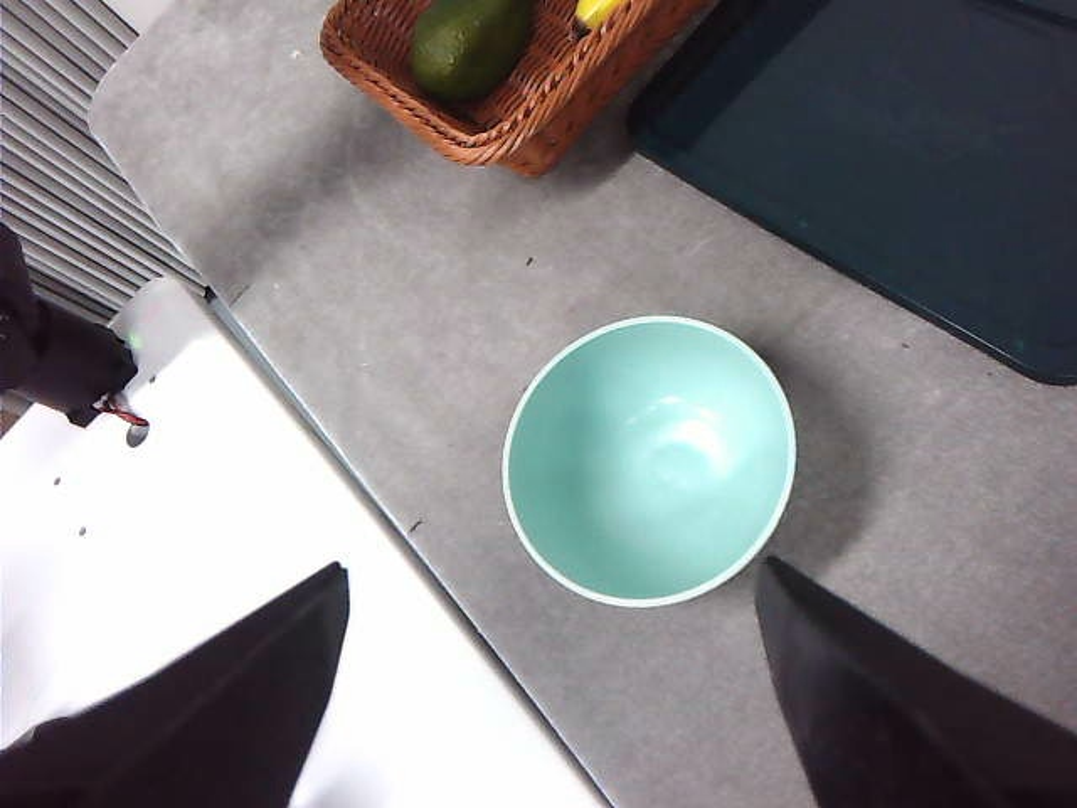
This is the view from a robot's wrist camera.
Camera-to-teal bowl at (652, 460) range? 35.7 cm
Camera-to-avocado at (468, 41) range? 44.7 cm
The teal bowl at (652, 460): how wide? 11.7 cm
